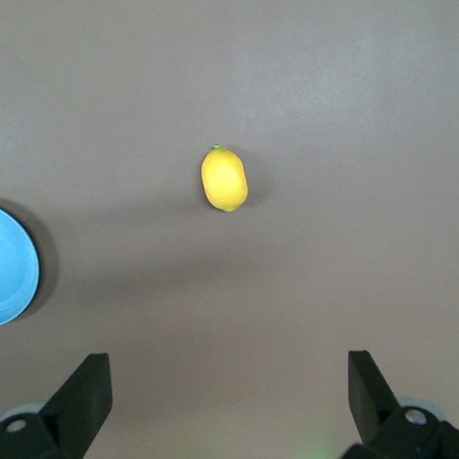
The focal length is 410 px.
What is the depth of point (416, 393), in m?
0.654
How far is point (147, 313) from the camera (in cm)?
62.7
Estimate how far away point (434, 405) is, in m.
0.655
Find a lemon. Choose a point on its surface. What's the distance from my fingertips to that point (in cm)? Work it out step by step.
Where the fingertips would meet: pixel (230, 357), depth ≈ 16.4 cm
Lemon: pixel (223, 172), depth ≈ 53.7 cm
Forward = object depth - fingertip depth = 53.7 - 16.4 = 37.3 cm
Right of the fingertips ≈ -3.3 cm
Down from the fingertips ≈ -11.0 cm
Distance = √(forward² + right² + down²) = √(37.3² + (-3.3)² + (-11.0)²) = 39.0 cm
